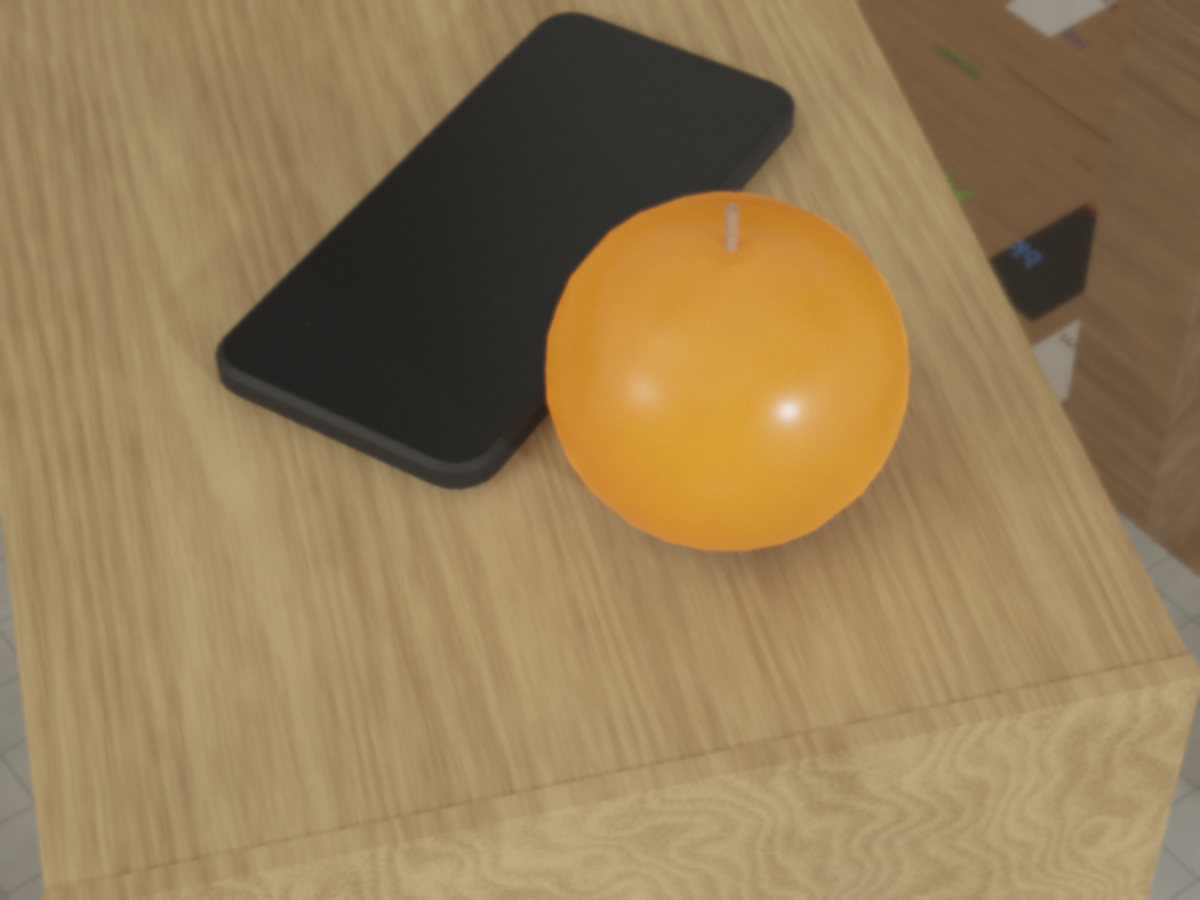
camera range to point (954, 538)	54.7cm
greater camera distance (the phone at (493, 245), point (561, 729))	the phone at (493, 245)
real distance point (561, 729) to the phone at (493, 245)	13.3cm
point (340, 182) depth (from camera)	62.7cm
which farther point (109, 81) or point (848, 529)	point (109, 81)
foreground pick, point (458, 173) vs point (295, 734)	point (295, 734)
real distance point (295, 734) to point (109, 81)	21.3cm
